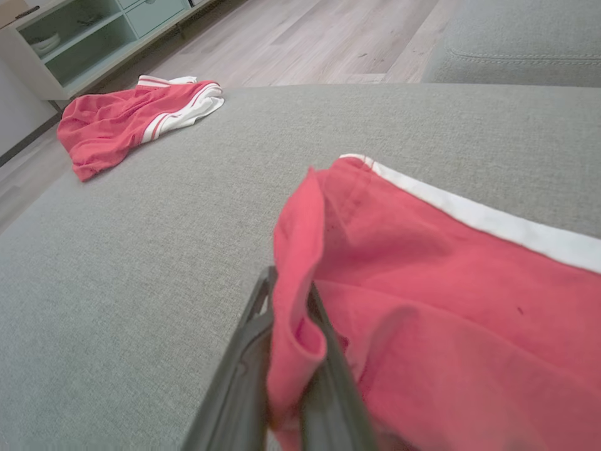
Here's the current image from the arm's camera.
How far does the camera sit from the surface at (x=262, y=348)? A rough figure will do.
7 cm
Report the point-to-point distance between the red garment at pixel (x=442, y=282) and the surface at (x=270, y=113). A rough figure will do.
28 cm
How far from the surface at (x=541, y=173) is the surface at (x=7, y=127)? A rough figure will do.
237 cm
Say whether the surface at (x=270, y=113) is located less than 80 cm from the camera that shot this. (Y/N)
Y
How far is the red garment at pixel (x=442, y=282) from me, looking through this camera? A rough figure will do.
15 cm
